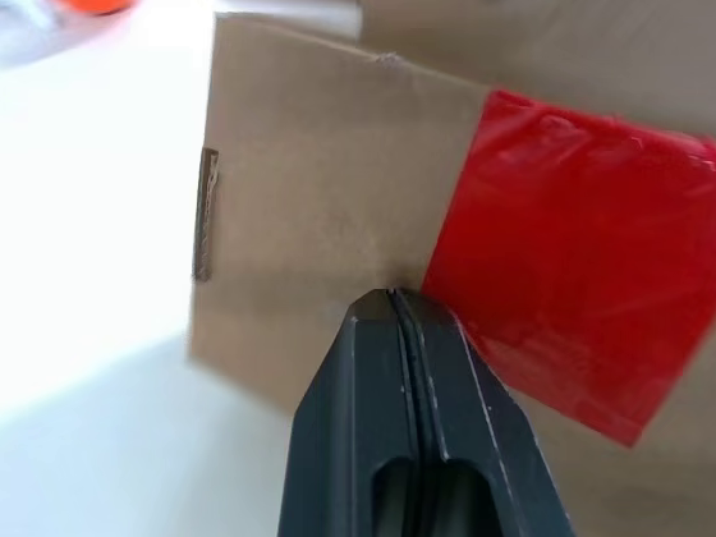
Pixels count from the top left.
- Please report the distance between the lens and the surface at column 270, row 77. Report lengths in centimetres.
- Maybe 9.7 centimetres.
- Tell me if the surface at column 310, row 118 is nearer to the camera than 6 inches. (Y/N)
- Y
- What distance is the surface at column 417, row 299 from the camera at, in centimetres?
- Around 8.3 centimetres.
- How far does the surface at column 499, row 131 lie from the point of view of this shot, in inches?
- Roughly 3.2 inches from the viewpoint.
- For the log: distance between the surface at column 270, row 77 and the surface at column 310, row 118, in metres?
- approx 0.012 metres
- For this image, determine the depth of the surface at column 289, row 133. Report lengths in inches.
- Around 3.9 inches.
